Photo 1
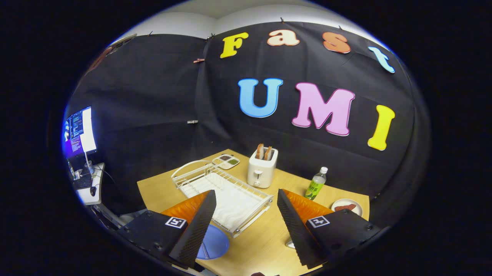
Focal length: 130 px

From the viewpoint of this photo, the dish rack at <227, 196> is 51.7 cm away.
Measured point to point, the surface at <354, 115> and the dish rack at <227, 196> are 81.0 cm apart.
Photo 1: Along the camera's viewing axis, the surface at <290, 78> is 61.7 cm out.
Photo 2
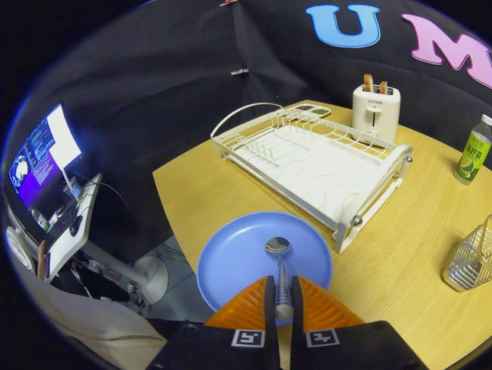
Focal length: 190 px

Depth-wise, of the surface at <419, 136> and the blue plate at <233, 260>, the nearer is the blue plate at <233, 260>.
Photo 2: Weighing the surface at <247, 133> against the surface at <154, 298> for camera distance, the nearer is the surface at <247, 133>.
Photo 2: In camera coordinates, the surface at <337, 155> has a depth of 41.4 cm.
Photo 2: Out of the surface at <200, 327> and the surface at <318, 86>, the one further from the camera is the surface at <318, 86>.
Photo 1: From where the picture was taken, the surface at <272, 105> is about 73.6 cm away.
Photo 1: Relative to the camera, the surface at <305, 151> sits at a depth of 72.3 cm.
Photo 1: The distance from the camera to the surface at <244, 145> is 97.1 cm.
